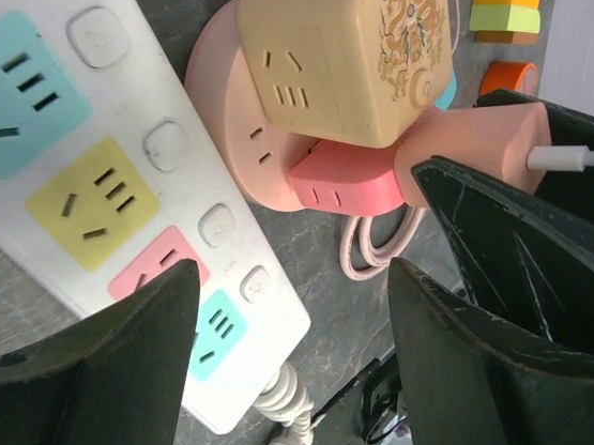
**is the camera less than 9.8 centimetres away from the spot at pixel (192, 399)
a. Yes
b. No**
b

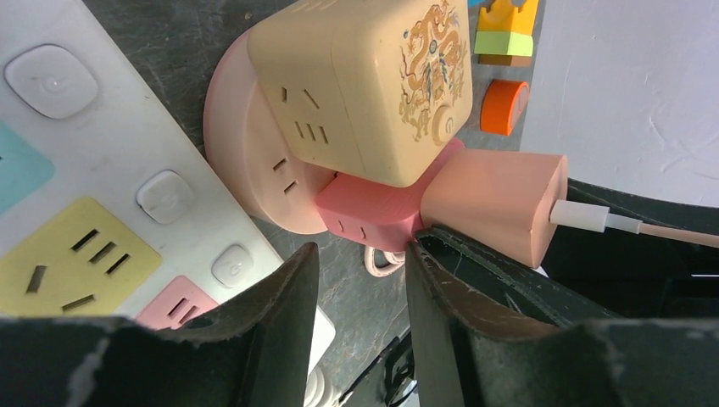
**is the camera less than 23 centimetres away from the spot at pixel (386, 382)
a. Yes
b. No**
b

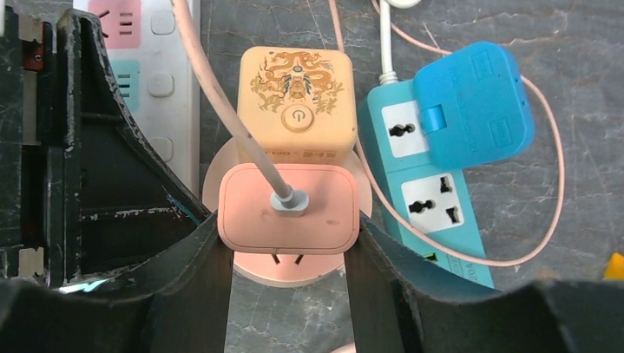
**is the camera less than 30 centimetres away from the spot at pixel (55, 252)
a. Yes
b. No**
a

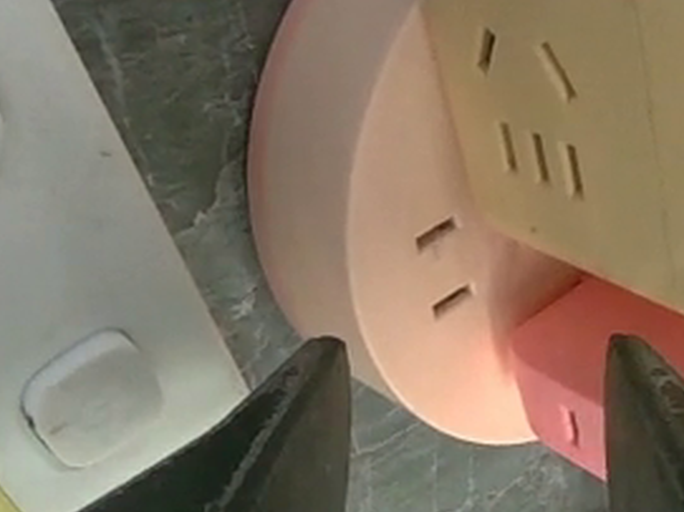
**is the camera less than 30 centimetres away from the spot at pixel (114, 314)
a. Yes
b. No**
a

